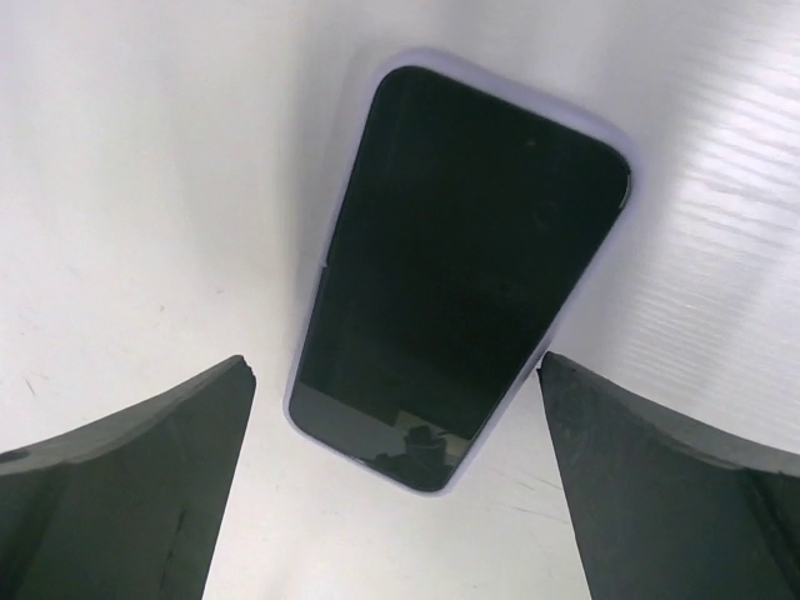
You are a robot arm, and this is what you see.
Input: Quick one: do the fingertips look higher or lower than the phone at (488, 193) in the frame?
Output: lower
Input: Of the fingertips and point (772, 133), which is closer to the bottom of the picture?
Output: the fingertips
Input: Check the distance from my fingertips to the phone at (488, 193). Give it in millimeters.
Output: 57 millimetres
